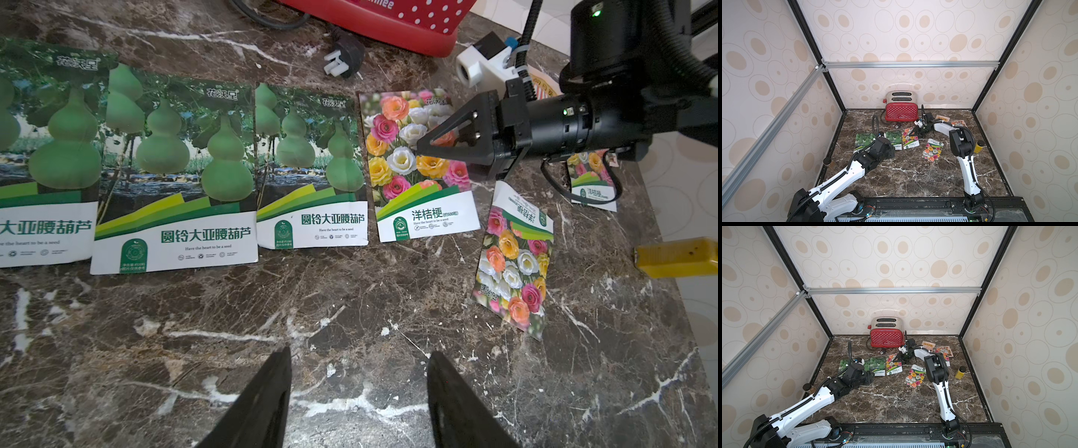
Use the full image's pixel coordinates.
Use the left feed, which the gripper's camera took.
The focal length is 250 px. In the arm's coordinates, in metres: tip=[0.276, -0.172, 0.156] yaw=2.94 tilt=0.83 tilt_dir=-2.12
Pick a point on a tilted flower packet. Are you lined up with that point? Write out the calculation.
Tilted flower packet: pixel (513, 264)
Where the gripper would land if it went straight down: (298, 331)
Error right in the image ≈ 0.275 m
Error up in the image ≈ 0.068 m
Image right, in the arm's axes = (cos(yaw), sin(yaw)) = (cos(2.94), sin(2.94)) = (-0.980, 0.200)
Image up, in the arm's axes = (-sin(yaw), cos(yaw)) = (-0.200, -0.980)
Move = error right · image right + error up · image up = 0.275 · (-0.980, 0.200) + 0.068 · (-0.200, -0.980) = (-0.283, -0.012) m
Target = tip + move = (0.276, -0.172) + (-0.283, -0.012) = (-0.007, -0.184) m
Distance to move = √((-0.283)² + (-0.012)²) = 0.283 m
Lined up (within 0.02 m)? 0.283 ≥ 0.02, so no
